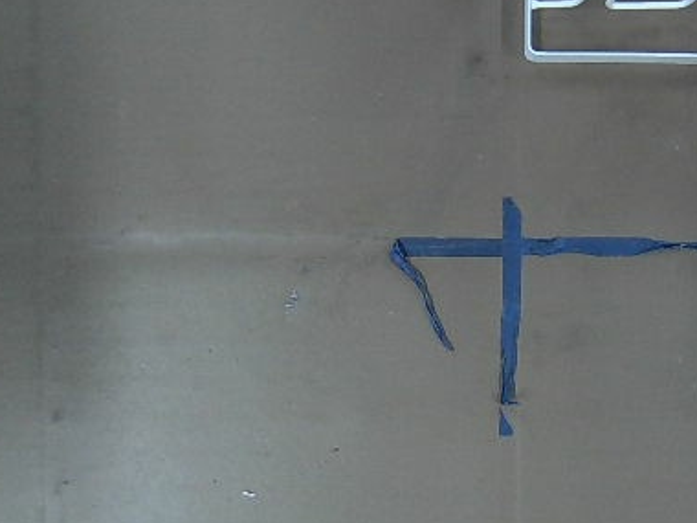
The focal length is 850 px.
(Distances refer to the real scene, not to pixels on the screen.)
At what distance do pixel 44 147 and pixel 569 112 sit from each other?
27.8cm

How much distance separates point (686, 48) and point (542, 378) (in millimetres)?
191

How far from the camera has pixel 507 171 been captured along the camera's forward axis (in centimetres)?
45.4

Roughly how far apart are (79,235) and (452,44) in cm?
22.2

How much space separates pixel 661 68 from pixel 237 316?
0.261 m

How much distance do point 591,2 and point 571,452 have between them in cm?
23.9

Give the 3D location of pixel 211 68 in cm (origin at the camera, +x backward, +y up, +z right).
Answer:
(-46.7, 10.1, -7.1)

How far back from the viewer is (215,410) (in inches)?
18.21

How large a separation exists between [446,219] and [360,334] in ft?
0.253

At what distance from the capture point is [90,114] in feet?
1.545

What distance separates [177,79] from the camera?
1.537ft

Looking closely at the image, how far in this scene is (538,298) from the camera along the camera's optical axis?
45.1 cm

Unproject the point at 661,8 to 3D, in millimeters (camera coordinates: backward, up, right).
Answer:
(-448, 133, 164)

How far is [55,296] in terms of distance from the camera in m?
0.470

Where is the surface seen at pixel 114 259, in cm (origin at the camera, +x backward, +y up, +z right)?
(-46.8, 0.0, -12.4)

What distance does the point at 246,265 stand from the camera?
463 millimetres

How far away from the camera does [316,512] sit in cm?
45.7

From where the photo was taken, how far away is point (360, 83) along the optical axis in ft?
1.513
